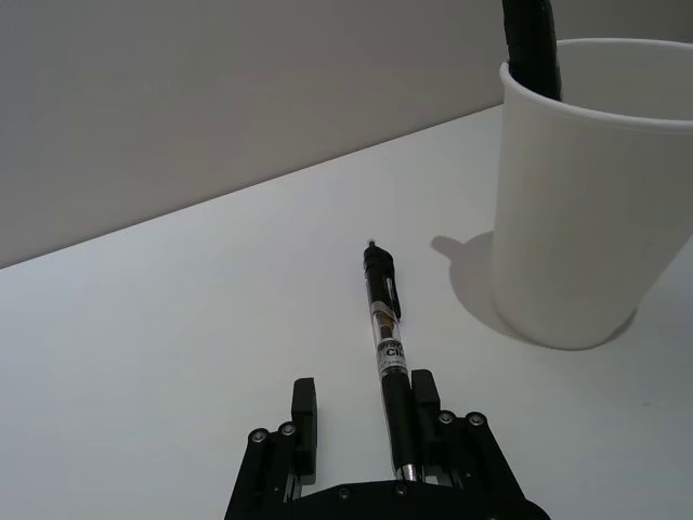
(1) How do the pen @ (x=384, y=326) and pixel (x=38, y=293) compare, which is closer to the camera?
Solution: the pen @ (x=384, y=326)
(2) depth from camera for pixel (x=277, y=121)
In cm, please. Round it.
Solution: about 31 centimetres
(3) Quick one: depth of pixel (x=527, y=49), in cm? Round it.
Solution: about 16 centimetres
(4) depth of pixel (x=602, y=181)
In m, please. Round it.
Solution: about 0.13 metres
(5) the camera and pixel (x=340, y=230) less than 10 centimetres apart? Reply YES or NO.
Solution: NO
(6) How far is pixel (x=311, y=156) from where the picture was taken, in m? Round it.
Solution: about 0.34 metres
